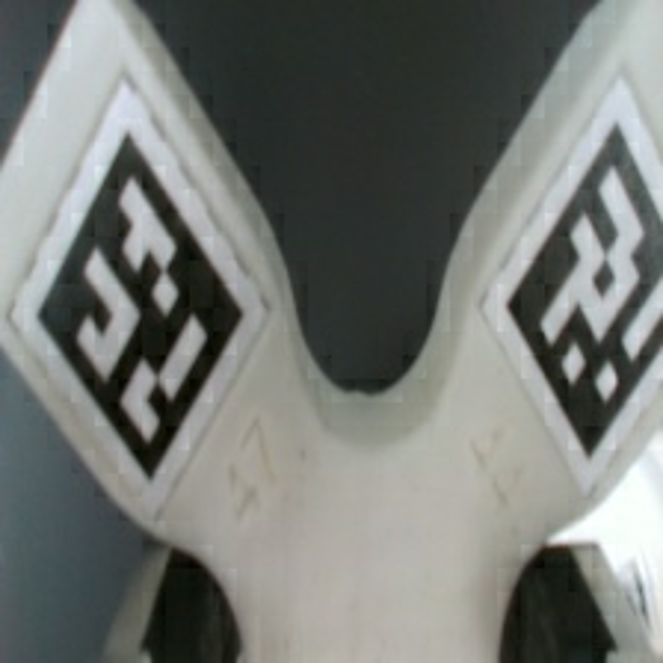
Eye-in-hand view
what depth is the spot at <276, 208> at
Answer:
7.0 in
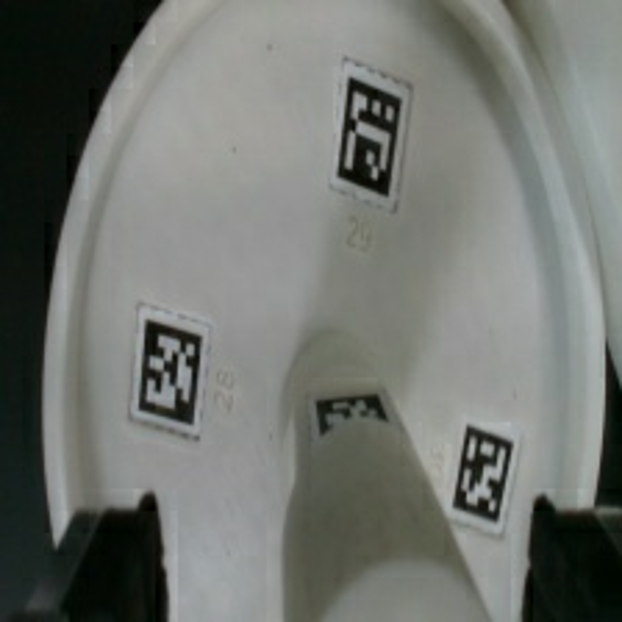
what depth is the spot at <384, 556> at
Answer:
3.1 in
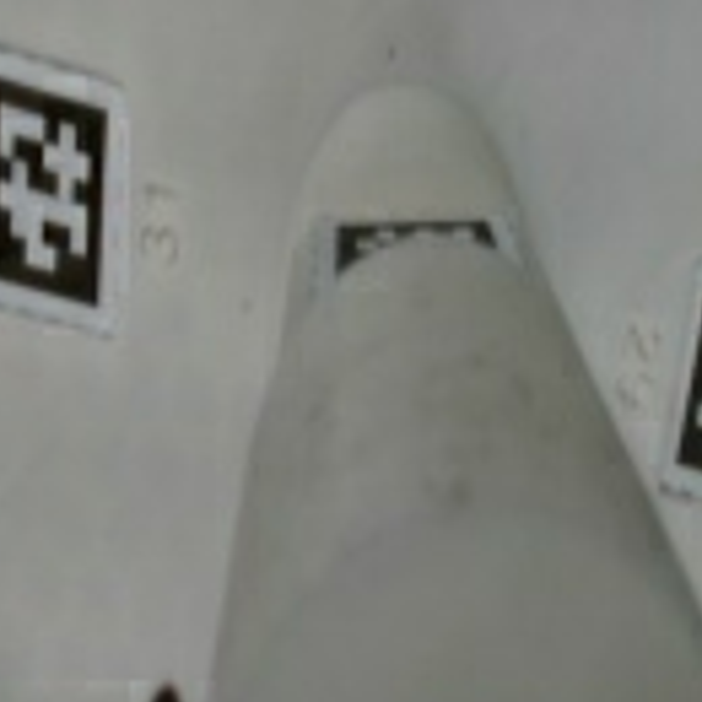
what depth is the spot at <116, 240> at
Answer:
5.9 in
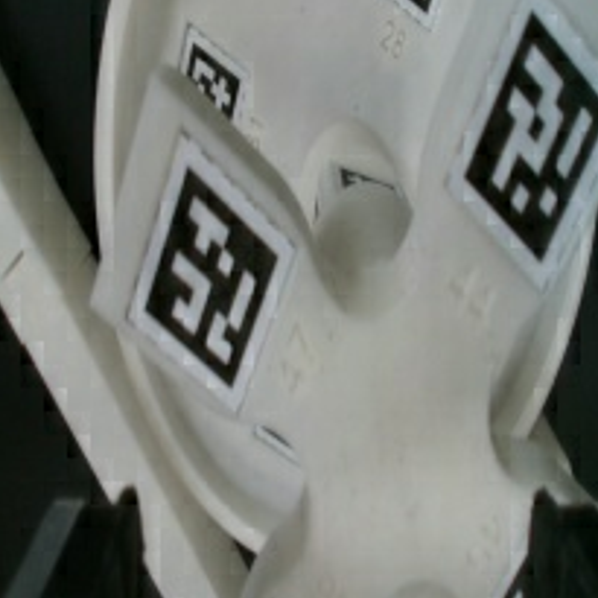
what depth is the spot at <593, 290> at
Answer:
8.3 in
